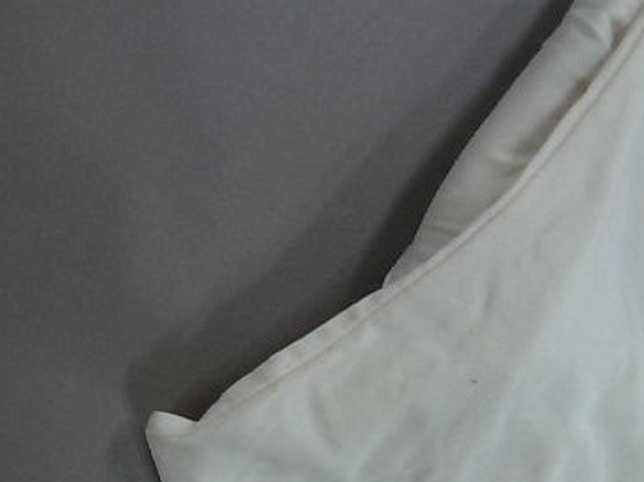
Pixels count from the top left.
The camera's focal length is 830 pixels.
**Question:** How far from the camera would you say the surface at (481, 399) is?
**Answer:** Approximately 22.6 cm

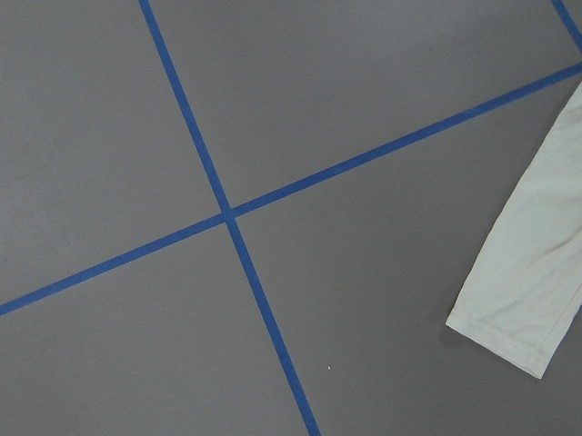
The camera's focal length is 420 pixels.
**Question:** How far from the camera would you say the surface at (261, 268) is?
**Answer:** Approximately 41.0 cm

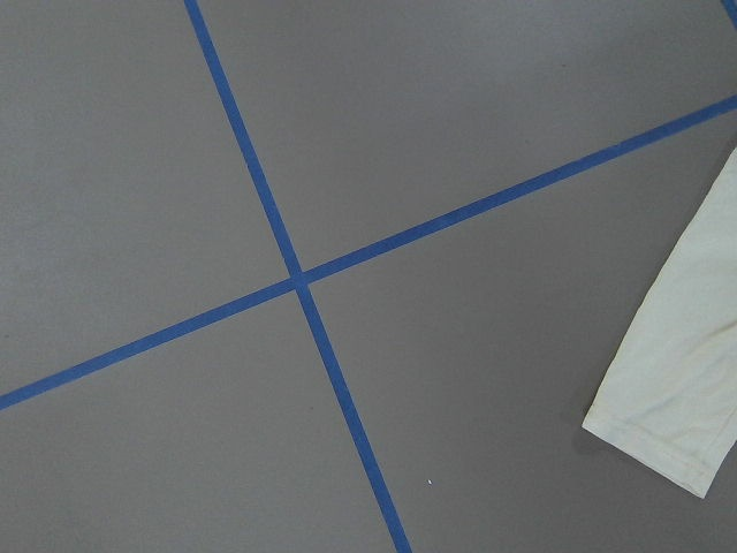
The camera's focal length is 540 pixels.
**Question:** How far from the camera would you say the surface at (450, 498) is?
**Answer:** Approximately 38.0 cm

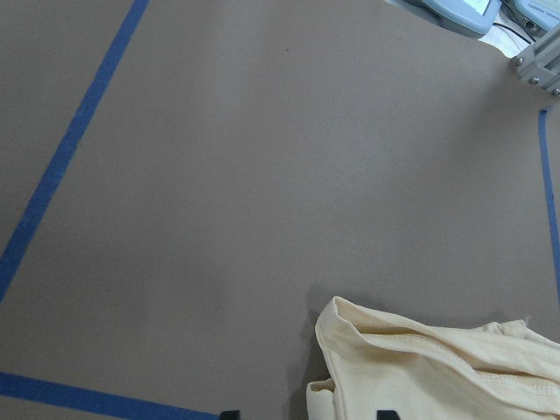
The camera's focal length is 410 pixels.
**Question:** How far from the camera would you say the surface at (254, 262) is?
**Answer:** Approximately 26.4 cm

